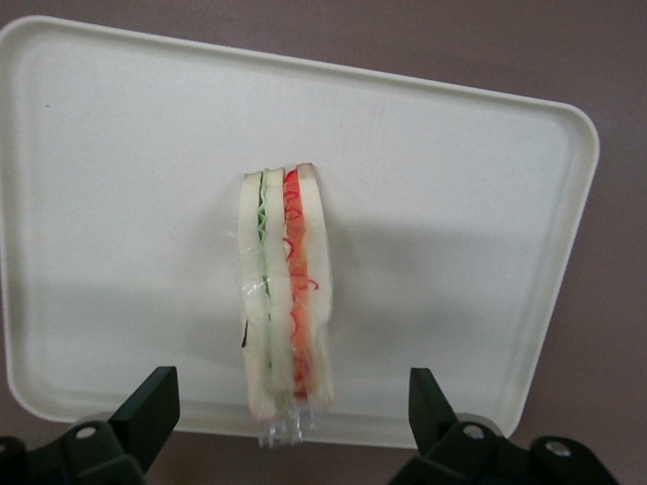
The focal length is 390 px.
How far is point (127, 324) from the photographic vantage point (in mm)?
278

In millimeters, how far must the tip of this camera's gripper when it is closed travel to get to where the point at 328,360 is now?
40

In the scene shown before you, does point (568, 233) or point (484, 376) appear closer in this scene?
point (568, 233)

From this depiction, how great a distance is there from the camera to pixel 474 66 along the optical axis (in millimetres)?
249

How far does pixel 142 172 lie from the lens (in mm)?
253

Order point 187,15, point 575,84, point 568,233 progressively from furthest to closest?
point 568,233
point 575,84
point 187,15

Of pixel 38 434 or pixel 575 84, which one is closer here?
pixel 575 84

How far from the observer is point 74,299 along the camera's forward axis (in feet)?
0.888

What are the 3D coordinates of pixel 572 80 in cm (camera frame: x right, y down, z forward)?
(16.1, -11.0, 25.5)

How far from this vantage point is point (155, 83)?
24.0 centimetres

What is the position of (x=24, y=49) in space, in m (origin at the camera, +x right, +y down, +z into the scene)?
(-0.177, -0.117, 0.230)

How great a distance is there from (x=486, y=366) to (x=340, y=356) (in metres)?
0.115

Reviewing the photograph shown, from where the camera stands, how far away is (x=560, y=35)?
0.247 meters

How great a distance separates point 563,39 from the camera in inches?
9.77

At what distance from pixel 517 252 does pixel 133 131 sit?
0.272 meters

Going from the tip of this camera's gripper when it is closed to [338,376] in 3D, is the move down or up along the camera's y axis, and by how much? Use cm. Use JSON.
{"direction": "down", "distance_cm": 4.5}

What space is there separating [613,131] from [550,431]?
0.239m

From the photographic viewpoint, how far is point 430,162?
26.2cm

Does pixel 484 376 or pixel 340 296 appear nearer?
pixel 340 296

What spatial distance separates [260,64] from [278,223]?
0.105 metres

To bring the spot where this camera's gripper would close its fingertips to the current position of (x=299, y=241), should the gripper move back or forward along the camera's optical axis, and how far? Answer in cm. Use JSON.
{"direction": "forward", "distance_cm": 4.8}

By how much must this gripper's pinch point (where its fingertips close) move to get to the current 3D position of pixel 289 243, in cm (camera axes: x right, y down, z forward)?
(-0.7, -5.5, 4.7)

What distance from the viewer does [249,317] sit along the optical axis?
0.198 m

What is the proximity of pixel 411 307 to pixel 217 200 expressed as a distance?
15.7 cm

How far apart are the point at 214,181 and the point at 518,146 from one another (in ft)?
0.669

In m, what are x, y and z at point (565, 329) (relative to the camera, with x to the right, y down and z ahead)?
(0.184, 0.063, 0.300)

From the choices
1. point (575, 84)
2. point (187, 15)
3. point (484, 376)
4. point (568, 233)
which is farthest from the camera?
point (484, 376)
